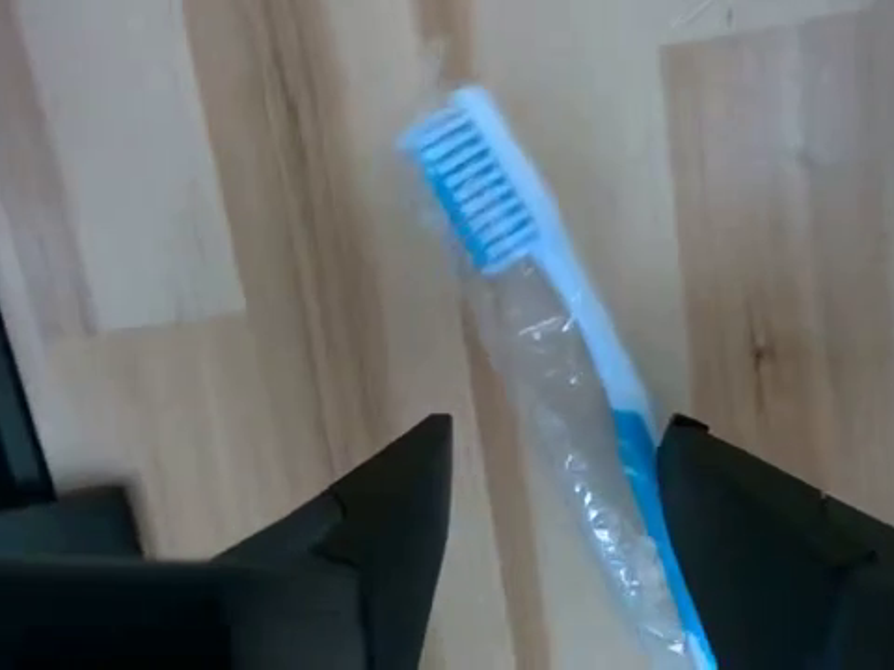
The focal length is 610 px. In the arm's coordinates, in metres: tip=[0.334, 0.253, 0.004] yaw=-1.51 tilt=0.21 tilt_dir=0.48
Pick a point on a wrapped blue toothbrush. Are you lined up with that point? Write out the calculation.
Wrapped blue toothbrush: at (546, 375)
Where the gripper would land: (558, 420)
Error right in the picture ≈ -0.003 m
Error up in the picture ≈ 0.010 m
Picture right, in the arm's axes = (cos(yaw), sin(yaw)) = (cos(-1.51), sin(-1.51)) = (0.061, -0.998)
Picture up, in the arm's axes = (-sin(yaw), cos(yaw)) = (0.998, 0.061)
Move = error right × picture right + error up × picture up = -0.003 × (0.061, -0.998) + 0.010 × (0.998, 0.061) = (0.010, 0.004) m
Target = tip + move = (0.334, 0.253) + (0.010, 0.004) = (0.344, 0.257) m
Distance to move = √(0.010² + 0.004²) = 0.011 m
Lined up (within 0.02 m)? 0.011 < 0.02, so yes
